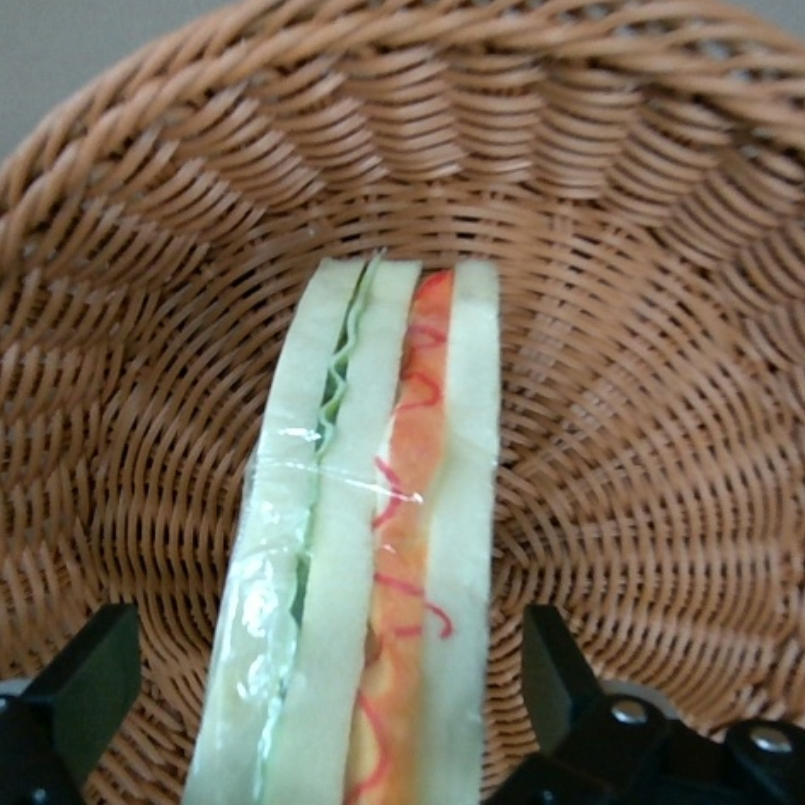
How far do I shift left or right to line up with the sandwich at (360,550)? Tell me briefly.
Answer: Around 0.007 meters to the right.
Tell me whether the sandwich at (360,550) is above or below the gripper axis in the wrist view, and how far. Tell me briefly.
Answer: 0.031 meters up.
How far is the sandwich at (360,550) from me, looking through this camera? Tell me briefly.
Answer: About 0.124 meters from the camera.
